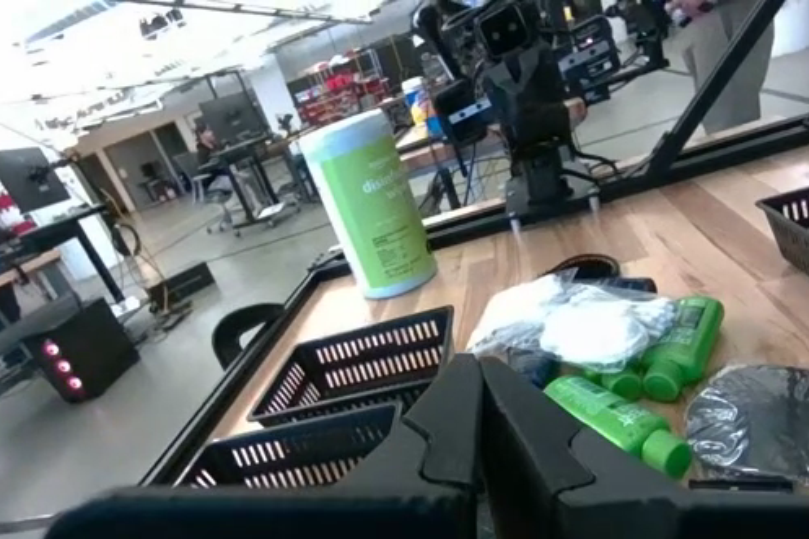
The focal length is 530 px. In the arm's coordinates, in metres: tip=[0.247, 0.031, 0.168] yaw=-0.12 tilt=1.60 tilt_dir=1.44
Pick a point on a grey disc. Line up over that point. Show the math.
Grey disc: pixel (780, 419)
Going straight down, the gripper lands: below the image
Offset right in the image: about 0.138 m
Offset up in the image: about 0.155 m
Image right, in the arm's axes = (cos(yaw), sin(yaw)) = (cos(-0.12), sin(-0.12)) = (0.993, -0.120)
Image up, in the arm's axes = (-sin(yaw), cos(yaw)) = (0.120, 0.993)
Move = offset right * image right + offset up * image up = 0.138 * (0.993, -0.120) + 0.155 * (0.120, 0.993) = (0.156, 0.137) m
Goal = tip + move = (0.247, 0.031) + (0.156, 0.137) = (0.403, 0.168) m
Length of the move = sqrt(0.156^2 + 0.137^2) = 0.208 m
Lined up before the move (within 0.02 m)? 0.208 >= 0.02, so no
